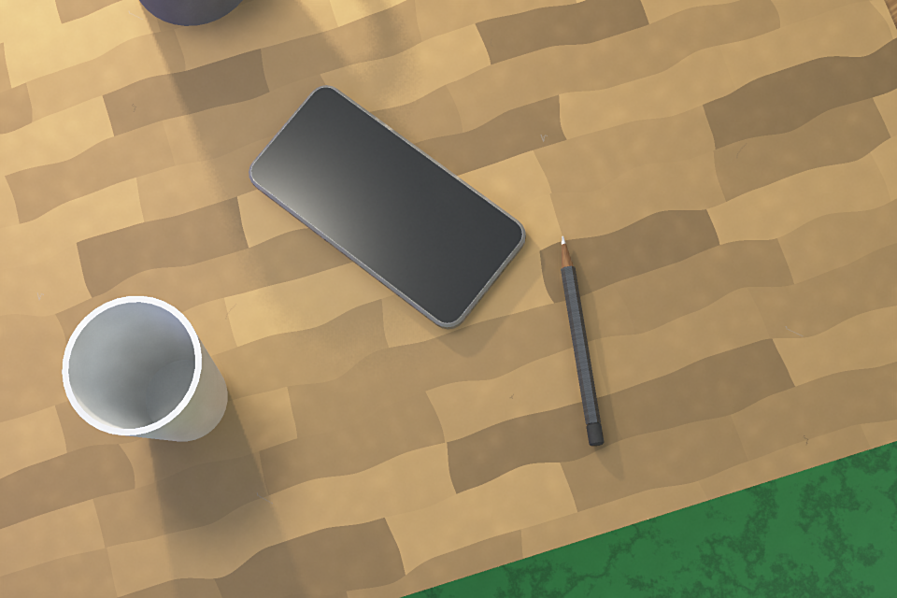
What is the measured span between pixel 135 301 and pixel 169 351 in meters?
0.08

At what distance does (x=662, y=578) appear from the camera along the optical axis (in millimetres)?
1365

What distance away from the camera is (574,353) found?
728 millimetres

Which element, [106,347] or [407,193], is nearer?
[106,347]

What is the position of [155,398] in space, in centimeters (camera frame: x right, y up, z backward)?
(-16.2, -5.5, -73.5)

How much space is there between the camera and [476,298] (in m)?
0.73

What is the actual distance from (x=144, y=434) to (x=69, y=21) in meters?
0.29

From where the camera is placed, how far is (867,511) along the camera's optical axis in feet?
4.48

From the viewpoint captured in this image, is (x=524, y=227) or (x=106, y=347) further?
(x=524, y=227)

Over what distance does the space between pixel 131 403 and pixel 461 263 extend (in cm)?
19.4

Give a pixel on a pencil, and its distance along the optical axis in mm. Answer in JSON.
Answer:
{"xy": [580, 348], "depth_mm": 720}

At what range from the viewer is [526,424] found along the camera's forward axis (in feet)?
2.36

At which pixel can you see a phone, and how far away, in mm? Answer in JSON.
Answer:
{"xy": [388, 206], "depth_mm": 747}

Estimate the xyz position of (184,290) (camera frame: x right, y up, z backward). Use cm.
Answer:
(-14.9, 0.5, -75.3)

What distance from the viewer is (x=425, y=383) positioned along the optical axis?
0.73 meters

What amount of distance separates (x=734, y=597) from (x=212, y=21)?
85.1 centimetres

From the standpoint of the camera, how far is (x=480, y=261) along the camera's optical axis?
2.413ft

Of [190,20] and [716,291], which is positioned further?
[190,20]

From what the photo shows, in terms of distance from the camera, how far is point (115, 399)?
0.69 m
